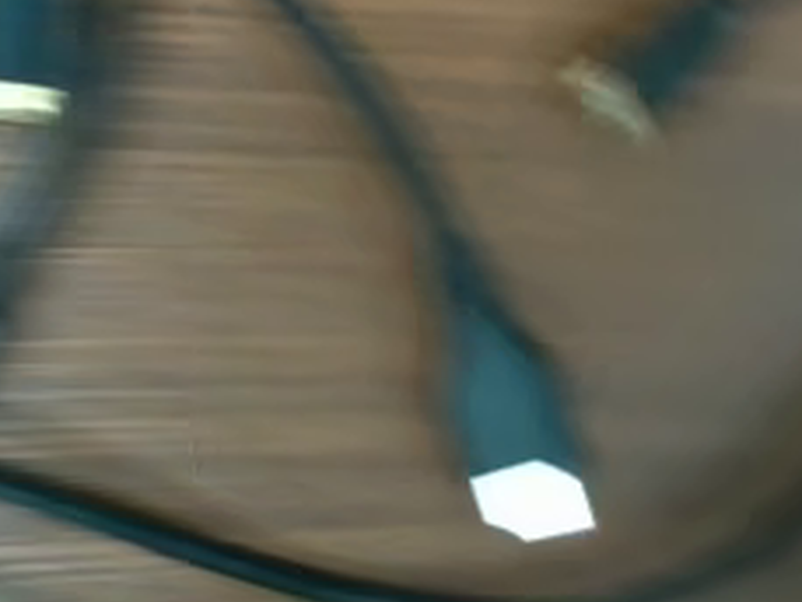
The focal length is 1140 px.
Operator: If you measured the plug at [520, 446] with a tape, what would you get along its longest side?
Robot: 1.8 inches
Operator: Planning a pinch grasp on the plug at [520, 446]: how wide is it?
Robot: 0.8 inches
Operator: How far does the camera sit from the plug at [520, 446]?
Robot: 8.0 inches
